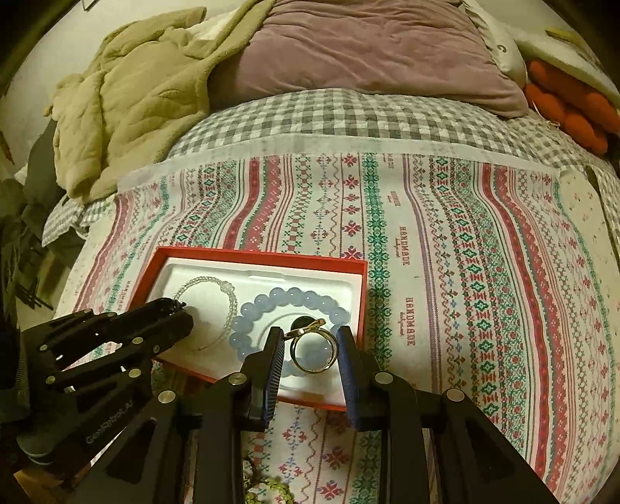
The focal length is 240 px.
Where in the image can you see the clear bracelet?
(232,296)

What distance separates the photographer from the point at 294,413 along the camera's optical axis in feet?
0.494

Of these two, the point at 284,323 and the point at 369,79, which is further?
the point at 369,79

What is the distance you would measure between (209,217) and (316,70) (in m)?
0.399

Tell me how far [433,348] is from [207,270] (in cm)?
19.0

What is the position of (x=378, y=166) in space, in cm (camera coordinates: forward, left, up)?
(25.8, -8.1, 12.7)

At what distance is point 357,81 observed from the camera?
0.378m

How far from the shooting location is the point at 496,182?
23.1 cm

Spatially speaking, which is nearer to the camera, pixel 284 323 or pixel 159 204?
pixel 284 323

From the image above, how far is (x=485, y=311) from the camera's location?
0.163 m

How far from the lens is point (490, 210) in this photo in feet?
0.692

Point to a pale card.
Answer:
(581, 209)

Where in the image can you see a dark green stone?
(302, 321)

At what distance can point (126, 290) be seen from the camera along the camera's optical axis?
0.745 ft

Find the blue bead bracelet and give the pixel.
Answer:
(294, 296)

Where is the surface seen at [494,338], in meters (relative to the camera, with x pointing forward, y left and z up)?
(0.150, -0.152, -0.055)

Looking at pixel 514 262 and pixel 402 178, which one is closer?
pixel 514 262

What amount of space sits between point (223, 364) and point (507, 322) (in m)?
0.229

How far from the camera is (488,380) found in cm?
13.4

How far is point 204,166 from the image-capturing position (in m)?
0.293

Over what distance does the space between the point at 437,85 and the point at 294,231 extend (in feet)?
1.574
